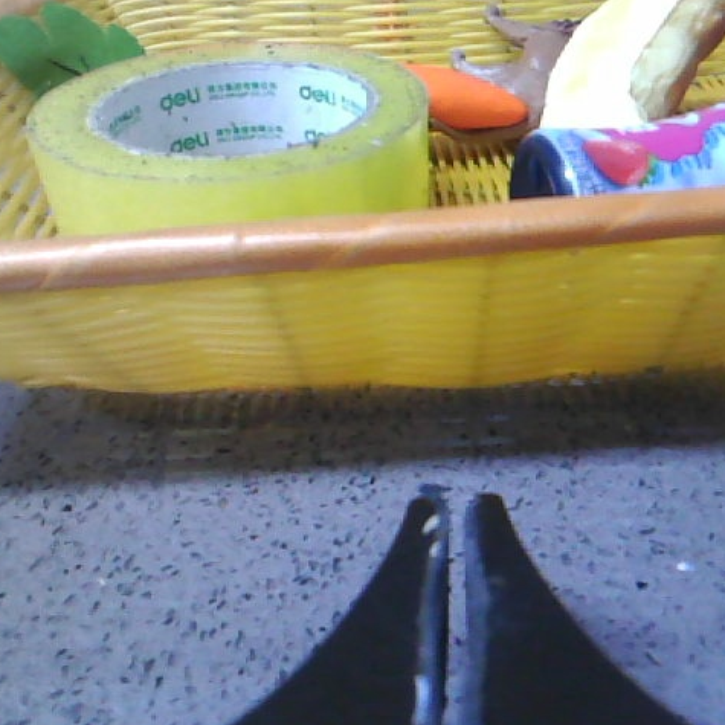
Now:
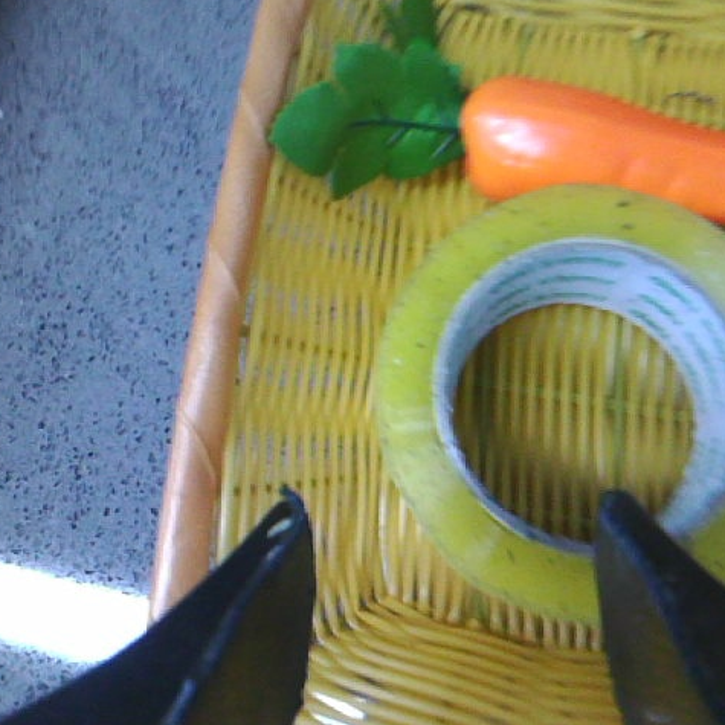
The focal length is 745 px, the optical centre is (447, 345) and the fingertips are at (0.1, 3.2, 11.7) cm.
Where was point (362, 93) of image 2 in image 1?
[65, 42]
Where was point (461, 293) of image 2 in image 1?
[104, 90]
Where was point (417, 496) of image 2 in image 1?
[60, 144]
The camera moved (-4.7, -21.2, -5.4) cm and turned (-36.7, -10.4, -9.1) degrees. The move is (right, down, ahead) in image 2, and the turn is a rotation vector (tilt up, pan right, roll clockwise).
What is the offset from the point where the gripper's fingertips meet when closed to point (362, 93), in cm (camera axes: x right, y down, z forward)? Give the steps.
Same point in image 1: (65, 42)
Lens distortion: small
With the camera's turn undone = (65, 42) rotated by (36.7, 10.4, 9.1) degrees = (144, -898)
Shift in y = -898 − 93 = -991 px
Pixels from centre = -898 − 345 = -1243 px
Depth = (focal length × move down − pixels from centre × move ahead) ÷ shift = (745 × (-21.2) − (-1243) × (-5.4)) ÷ (-991) = (-15794 − 6712.2) ÷ (-991) = -22506.2 ÷ (-991) = 22.7 cm
Right of the camera = (x − centre x) × depth ÷ focal length = (362 − 447) × 22.7 ÷ 745 = -2.6 cm
Down from the camera = (y − centre y) × depth ÷ focal length = (93 − 345) × 22.7 ÷ 745 = -7.7 cm
From the fingertips = (right, down, depth) − fingertips = (-2.6, -7.7, 22.7) − (0.1, 3.2, 11.7) = (-2.7, -10.9, 11.0) cm
Would the fingertips close on that exact spot? no
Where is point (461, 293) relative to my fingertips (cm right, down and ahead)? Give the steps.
Same point in image 1: (104, 90)
Lens distortion: small
With the camera's turn undone = (104, 90) rotated by (36.7, 10.4, 9.1) degrees = (212, -761)
Shift in y = -761 − 293 = -1054 px
Pixels from centre = -761 − 345 = -1106 px
Depth = (focal length × move down − pixels from centre × move ahead) ÷ shift = (745 × (-21.2) − (-1106) × (-5.4)) ÷ (-1054) = (-15794 − 5972.4) ÷ (-1054) = -21766.4 ÷ (-1054) = 20.7 cm
Right of the camera = (x − centre x) × depth ÷ focal length = (461 − 447) × 20.7 ÷ 745 = 0.4 cm
Down from the camera = (y − centre y) × depth ÷ focal length = (293 − 345) × 20.7 ÷ 745 = -1.4 cm
From the fingertips = (right, down, depth) − fingertips = (0.4, -1.4, 20.7) − (0.1, 3.2, 11.7) = (0.3, -4.6, 9.0) cm
Would the fingertips close on that exact spot? no
